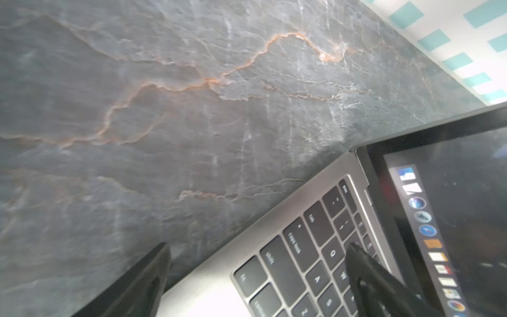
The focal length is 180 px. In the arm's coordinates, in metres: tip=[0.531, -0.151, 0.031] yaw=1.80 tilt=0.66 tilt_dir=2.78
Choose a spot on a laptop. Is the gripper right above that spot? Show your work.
Laptop: pixel (409, 197)
Spot straight below the gripper: (248, 245)
Gap right in the image ≈ 0.112 m
Gap up in the image ≈ 0.022 m
Image right, in the arm's axes = (cos(yaw), sin(yaw)) = (cos(1.80), sin(1.80)) = (-0.227, 0.974)
Image up, in the arm's axes = (-sin(yaw), cos(yaw)) = (-0.974, -0.227)
Move = gap right × image right + gap up × image up = 0.112 × (-0.227, 0.974) + 0.022 × (-0.974, -0.227) = (-0.047, 0.104) m
New position = tip + move = (0.531, -0.151) + (-0.047, 0.104) = (0.484, -0.047) m
Length of the move = √((-0.047)² + 0.104²) = 0.114 m
Lined up (within 0.02 m)? 0.114 ≥ 0.02, so no
